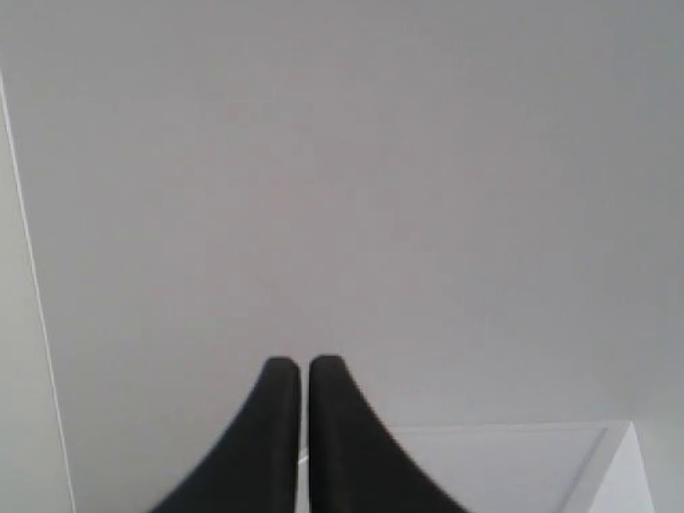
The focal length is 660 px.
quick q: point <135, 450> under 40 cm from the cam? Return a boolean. False
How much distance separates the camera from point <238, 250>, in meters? It's 0.860 m away.
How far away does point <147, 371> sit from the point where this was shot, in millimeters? About 986 mm from the camera.
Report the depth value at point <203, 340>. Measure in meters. 0.921 m from the camera.
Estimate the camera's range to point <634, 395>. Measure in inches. Close to 26.8 in.
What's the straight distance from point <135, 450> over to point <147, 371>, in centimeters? Close to 13.8 cm.
